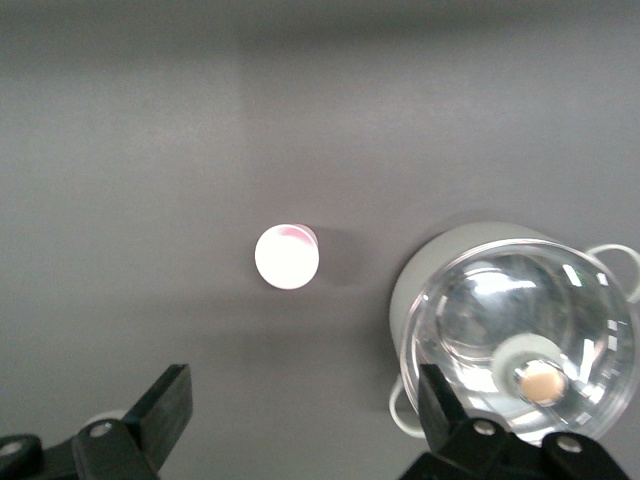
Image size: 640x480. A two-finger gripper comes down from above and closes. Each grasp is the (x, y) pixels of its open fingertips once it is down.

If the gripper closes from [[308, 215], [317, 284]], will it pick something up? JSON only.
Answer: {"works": true}

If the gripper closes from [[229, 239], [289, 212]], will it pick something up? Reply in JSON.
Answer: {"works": false, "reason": "slips"}

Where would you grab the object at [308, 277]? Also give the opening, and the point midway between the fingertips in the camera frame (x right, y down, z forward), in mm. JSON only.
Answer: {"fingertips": [[264, 228], [316, 277]], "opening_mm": 90, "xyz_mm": [-40, 14, 487]}

